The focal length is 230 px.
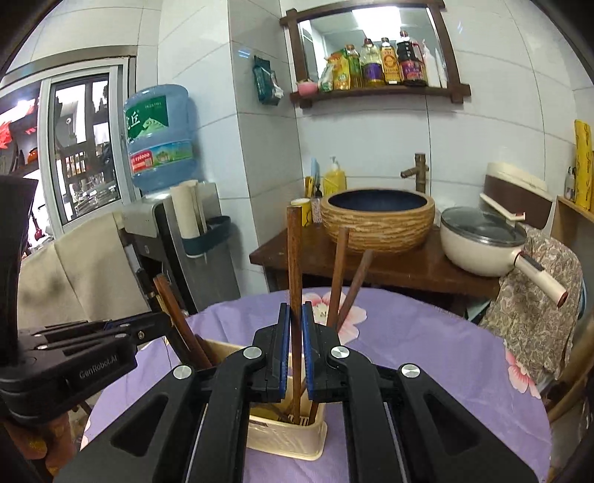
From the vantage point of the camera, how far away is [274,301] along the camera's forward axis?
0.499m

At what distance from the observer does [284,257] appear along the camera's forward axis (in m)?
0.724

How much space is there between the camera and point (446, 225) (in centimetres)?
50.4

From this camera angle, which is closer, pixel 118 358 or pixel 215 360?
pixel 118 358

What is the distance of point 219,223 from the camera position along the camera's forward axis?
0.760 metres

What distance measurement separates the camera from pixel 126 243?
2.536ft

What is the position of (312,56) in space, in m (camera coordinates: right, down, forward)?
(0.070, -0.904, 0.774)

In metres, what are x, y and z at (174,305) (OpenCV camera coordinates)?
(-0.116, 0.052, 0.189)

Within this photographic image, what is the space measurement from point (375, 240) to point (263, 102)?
628 mm

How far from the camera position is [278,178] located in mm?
887

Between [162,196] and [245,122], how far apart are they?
37.5cm

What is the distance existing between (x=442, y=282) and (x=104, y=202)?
4.113 feet

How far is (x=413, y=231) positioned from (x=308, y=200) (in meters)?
0.506

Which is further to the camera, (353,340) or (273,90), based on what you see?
(273,90)

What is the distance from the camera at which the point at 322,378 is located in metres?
0.069

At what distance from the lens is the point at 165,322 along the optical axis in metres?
0.146

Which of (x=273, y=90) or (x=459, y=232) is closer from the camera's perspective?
(x=459, y=232)
